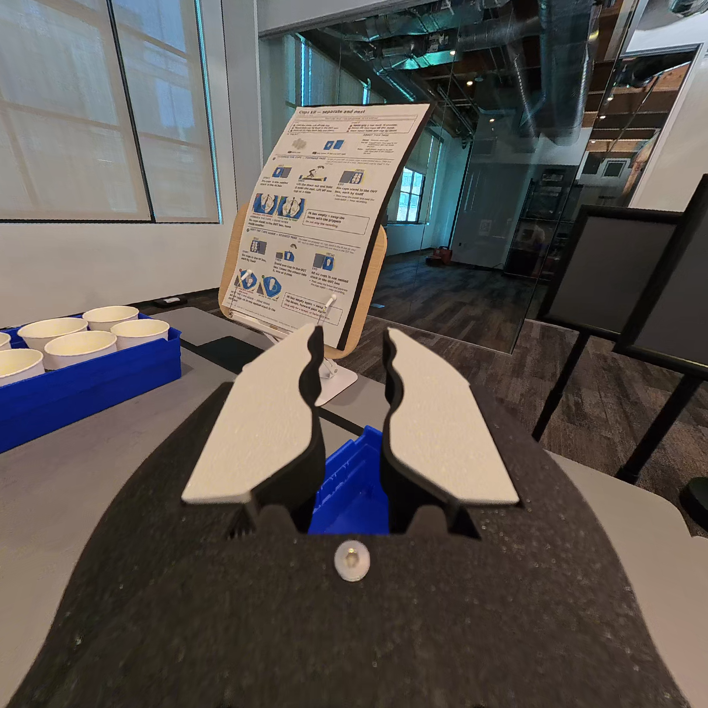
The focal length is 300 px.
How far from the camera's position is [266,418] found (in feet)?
0.26

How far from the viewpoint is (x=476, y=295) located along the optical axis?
15.096 ft

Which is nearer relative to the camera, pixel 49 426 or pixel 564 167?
pixel 49 426

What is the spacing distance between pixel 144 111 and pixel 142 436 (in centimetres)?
331.7

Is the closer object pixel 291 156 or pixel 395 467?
pixel 395 467

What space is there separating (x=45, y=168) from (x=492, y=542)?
334.4cm

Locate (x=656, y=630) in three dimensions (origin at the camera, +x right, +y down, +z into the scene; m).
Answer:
(0.307, 0.281, 0.302)

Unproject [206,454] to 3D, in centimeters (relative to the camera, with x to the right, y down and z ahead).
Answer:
(-3.5, 2.3, 7.0)

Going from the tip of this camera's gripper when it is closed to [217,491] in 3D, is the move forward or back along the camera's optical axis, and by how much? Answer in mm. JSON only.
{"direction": "back", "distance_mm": 81}

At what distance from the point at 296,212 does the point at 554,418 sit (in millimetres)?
1986

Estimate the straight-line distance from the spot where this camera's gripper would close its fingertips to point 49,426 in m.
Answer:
0.56

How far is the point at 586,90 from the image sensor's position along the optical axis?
410.2 cm

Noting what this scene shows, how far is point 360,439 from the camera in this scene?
371mm

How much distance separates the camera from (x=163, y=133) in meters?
2.67

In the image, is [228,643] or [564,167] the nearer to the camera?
[228,643]

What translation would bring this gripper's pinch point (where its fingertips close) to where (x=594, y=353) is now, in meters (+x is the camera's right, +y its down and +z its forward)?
(2.320, 0.001, 2.725)

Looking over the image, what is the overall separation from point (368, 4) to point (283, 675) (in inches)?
136.04

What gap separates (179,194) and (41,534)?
3433mm

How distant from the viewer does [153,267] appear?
2.87 m

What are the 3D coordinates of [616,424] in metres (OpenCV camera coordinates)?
(1.624, 0.435, 1.839)

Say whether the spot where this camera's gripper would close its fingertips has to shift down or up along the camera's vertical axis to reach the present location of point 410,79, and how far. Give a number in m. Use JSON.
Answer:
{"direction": "up", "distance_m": 3.988}

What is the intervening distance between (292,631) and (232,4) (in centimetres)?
422.1

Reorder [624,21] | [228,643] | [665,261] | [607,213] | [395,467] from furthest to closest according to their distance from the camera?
[624,21]
[607,213]
[665,261]
[395,467]
[228,643]

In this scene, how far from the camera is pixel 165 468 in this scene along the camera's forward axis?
0.218ft

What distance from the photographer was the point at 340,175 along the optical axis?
502mm

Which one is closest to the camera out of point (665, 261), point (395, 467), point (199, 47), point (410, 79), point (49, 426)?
point (395, 467)

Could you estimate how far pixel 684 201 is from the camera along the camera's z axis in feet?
8.64
